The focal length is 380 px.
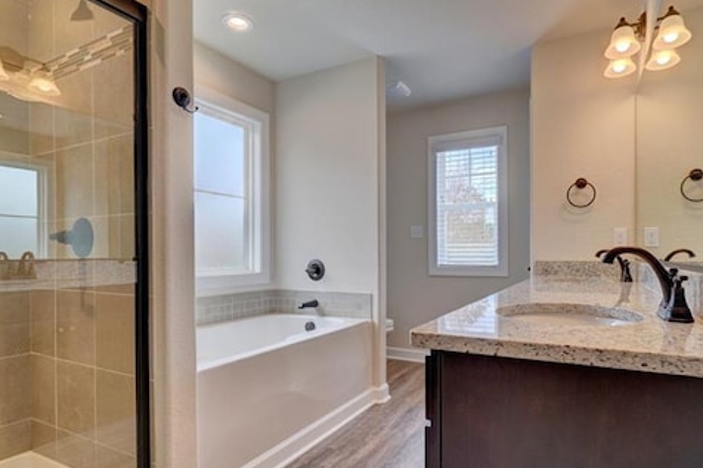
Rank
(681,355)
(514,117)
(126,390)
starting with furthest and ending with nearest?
1. (514,117)
2. (126,390)
3. (681,355)

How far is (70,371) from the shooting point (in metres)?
1.78

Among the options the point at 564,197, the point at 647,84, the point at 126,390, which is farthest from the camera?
the point at 564,197

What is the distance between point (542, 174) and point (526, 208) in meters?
0.93

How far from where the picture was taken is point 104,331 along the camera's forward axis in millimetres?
1623

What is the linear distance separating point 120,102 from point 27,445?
5.44 ft

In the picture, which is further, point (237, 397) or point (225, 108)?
point (225, 108)

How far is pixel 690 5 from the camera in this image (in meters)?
1.24

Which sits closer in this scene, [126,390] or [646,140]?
[126,390]

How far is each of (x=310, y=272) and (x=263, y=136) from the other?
3.81 feet

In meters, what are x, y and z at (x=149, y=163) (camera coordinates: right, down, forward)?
(-0.74, -0.26, 1.52)

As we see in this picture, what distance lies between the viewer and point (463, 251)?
144 inches

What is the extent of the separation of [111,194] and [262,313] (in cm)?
162

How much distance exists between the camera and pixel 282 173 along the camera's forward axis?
3235mm

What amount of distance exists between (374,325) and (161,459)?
62.7 inches

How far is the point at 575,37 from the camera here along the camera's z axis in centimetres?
243

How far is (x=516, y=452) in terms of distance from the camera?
0.71 meters

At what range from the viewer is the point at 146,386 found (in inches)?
57.7

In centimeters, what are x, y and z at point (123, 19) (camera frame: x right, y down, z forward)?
(-83, -79, 156)

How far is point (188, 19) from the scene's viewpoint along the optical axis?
63.9 inches

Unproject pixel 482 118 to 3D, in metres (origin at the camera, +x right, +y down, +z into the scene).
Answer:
(1.26, -1.08, 3.59)

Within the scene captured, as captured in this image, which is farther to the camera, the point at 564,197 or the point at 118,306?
the point at 564,197

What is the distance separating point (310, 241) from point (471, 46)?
1.83 m
